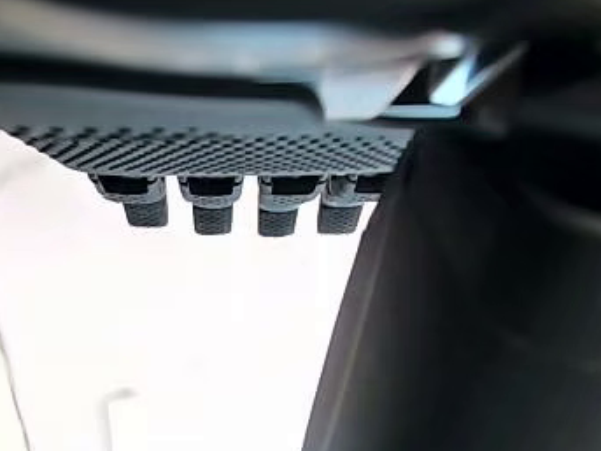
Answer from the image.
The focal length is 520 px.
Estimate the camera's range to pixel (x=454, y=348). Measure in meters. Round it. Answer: About 0.05 meters from the camera.
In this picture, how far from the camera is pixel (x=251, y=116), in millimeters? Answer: 60 millimeters or so.
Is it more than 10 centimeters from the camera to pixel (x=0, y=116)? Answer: no
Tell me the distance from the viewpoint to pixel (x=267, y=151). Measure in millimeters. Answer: It's 74 millimeters away.
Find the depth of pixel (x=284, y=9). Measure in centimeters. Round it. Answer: About 5 centimeters from the camera.
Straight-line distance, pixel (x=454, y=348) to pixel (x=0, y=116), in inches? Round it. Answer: About 2 inches, straight-line.
